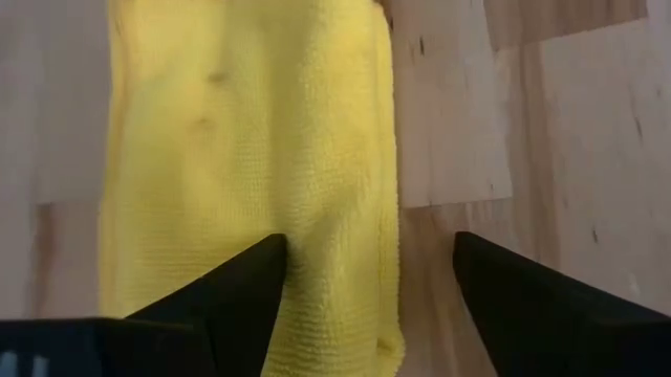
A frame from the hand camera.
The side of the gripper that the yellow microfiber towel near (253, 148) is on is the left.
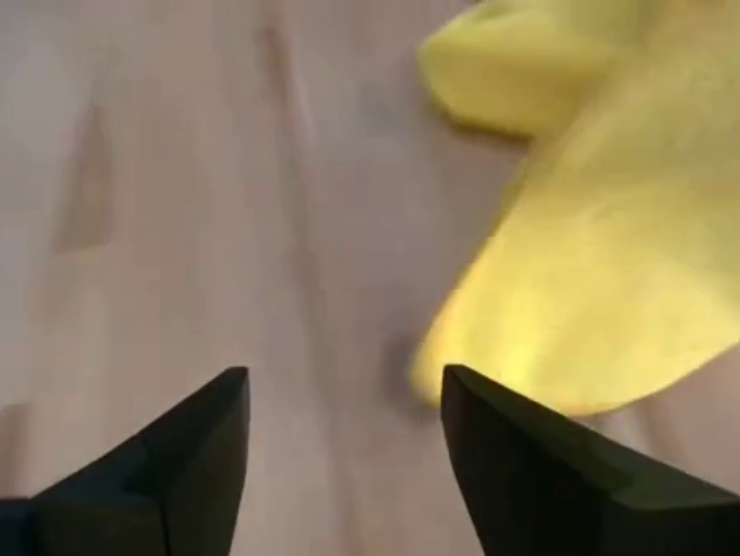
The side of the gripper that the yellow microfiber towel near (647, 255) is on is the right.
